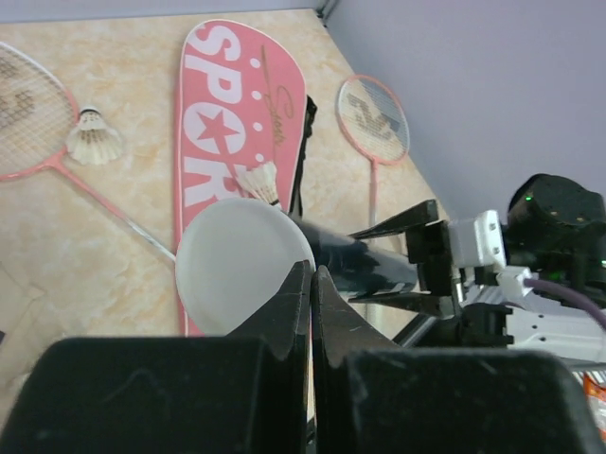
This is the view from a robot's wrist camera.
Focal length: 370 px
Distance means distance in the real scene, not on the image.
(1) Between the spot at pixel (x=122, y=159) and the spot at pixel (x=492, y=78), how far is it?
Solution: Roughly 69.3 cm
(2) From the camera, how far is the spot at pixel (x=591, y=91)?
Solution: Roughly 62.8 cm
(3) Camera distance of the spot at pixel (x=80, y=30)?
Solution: Roughly 56.8 cm
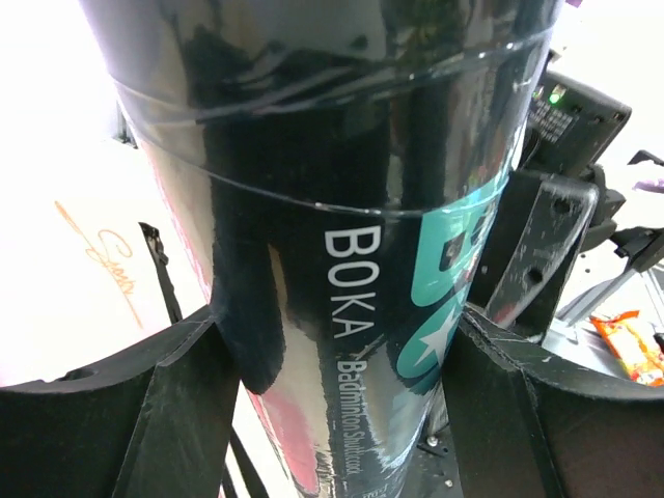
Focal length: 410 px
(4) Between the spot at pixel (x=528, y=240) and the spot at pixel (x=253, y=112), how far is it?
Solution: Roughly 16.5 cm
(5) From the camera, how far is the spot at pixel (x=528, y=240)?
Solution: Roughly 18.4 cm
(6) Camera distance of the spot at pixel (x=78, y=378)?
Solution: Roughly 7.2 cm
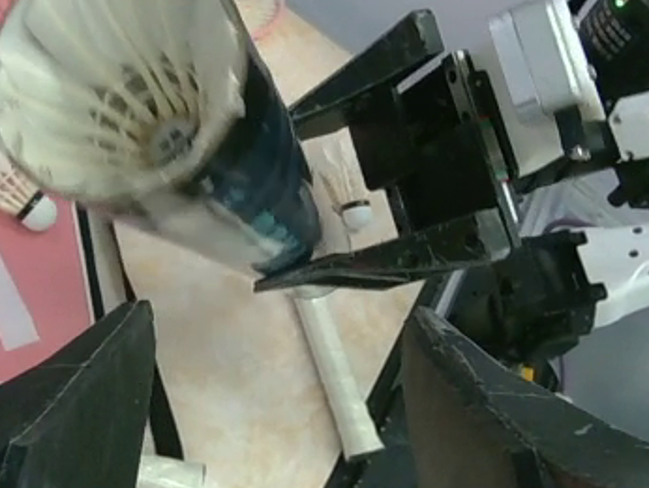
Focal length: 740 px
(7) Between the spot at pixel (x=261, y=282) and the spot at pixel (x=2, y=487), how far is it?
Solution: Roughly 29.0 cm
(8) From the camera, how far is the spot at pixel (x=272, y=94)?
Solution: Roughly 19.5 cm
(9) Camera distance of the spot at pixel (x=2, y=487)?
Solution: Roughly 7.0 cm
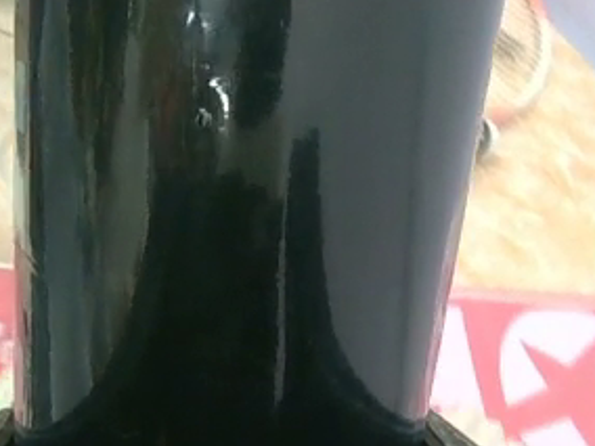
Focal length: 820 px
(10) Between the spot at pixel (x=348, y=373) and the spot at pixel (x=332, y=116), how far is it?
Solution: Roughly 3.2 cm
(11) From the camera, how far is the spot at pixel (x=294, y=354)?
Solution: Roughly 9.7 cm
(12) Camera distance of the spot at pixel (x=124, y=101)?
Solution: Roughly 9.1 cm
